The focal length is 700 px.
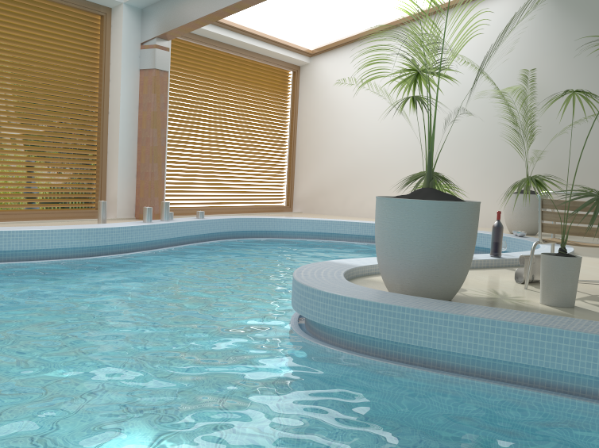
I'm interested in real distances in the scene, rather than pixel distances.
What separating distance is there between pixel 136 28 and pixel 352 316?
7.39 metres

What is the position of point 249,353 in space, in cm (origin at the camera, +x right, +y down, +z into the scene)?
(-28, 73, 395)

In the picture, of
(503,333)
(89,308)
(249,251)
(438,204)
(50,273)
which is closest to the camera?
(503,333)

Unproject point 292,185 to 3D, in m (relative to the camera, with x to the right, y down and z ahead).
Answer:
(-0.14, -0.79, 14.67)

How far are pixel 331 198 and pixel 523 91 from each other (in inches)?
167

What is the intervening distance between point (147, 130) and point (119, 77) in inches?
33.1

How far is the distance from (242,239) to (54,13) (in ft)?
13.7

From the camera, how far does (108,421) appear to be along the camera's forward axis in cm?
275

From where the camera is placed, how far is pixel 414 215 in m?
4.32

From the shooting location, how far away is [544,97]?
1221 centimetres

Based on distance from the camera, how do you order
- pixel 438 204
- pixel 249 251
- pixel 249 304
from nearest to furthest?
pixel 438 204
pixel 249 304
pixel 249 251

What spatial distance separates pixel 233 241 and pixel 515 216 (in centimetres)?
447

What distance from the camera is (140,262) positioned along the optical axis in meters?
7.48

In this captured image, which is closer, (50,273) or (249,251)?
(50,273)

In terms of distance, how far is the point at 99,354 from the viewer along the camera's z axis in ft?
12.2

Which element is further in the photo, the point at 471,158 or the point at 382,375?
the point at 471,158

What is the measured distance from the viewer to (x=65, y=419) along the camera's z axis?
2732mm

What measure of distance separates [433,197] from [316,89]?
10.3 meters

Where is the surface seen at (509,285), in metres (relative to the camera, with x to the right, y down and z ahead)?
(1.59, 0.47, 5.44)

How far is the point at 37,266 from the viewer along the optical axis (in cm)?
677

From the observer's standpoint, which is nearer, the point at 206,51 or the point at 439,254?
the point at 439,254

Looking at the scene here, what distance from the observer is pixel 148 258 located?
7.85 metres

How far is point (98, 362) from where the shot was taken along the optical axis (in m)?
3.56
